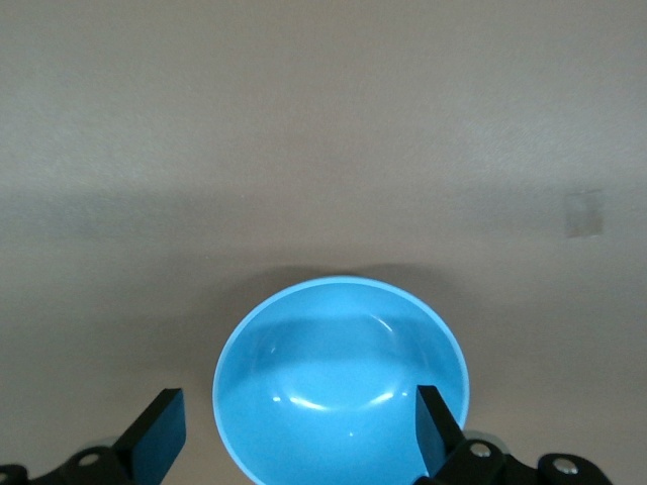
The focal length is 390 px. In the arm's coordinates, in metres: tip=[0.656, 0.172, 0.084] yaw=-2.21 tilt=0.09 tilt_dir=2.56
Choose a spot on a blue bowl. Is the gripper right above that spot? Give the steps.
Blue bowl: at (319, 371)
Spot straight below the gripper: (309, 325)
Error right in the image ≈ 0.005 m
Error up in the image ≈ -0.034 m
Image right, in the arm's axes = (cos(yaw), sin(yaw)) = (cos(-2.21), sin(-2.21)) = (-0.597, -0.803)
Image up, in the arm's axes = (-sin(yaw), cos(yaw)) = (0.803, -0.597)
Move = error right * image right + error up * image up = 0.005 * (-0.597, -0.803) + (-0.034) * (0.803, -0.597) = (-0.030, 0.016) m
Goal = tip + move = (0.656, 0.172) + (-0.030, 0.016) = (0.626, 0.188) m
Length of the move = sqrt((-0.030)^2 + 0.016^2) = 0.034 m
Lined up (within 0.02 m)? 0.034 >= 0.02, so no
